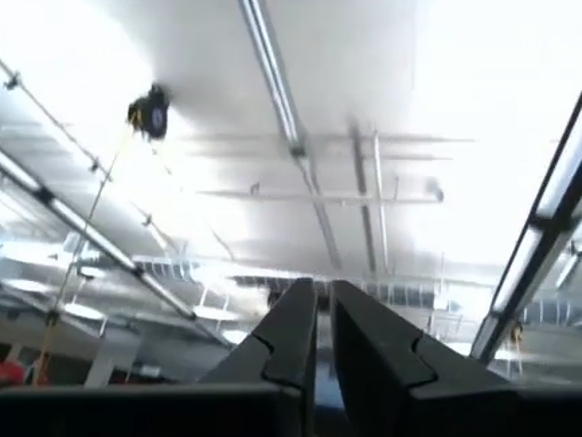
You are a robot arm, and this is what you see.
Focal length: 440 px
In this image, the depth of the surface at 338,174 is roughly 290 cm.
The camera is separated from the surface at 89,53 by 231 cm.
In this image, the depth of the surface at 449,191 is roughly 284 cm.
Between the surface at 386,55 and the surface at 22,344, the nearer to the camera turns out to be the surface at 386,55.
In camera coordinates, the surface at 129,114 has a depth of 275 cm.
